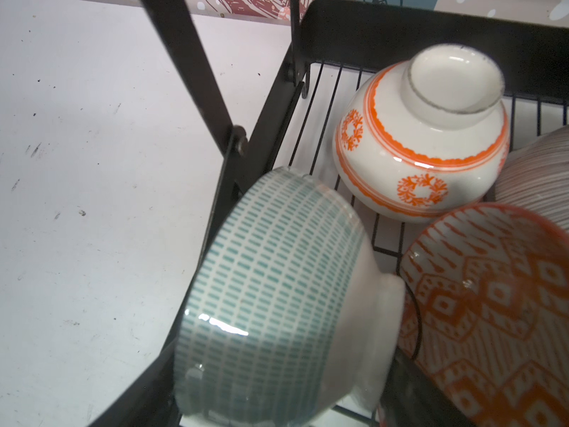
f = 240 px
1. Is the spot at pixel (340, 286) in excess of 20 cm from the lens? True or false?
False.
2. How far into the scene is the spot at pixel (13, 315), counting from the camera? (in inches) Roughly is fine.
7 in.
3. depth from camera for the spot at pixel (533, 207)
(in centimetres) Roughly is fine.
14 cm.
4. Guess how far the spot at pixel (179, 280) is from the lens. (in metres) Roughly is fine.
0.19 m.
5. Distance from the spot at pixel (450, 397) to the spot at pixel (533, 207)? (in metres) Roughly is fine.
0.11 m.
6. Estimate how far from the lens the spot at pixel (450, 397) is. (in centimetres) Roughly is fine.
12 cm.
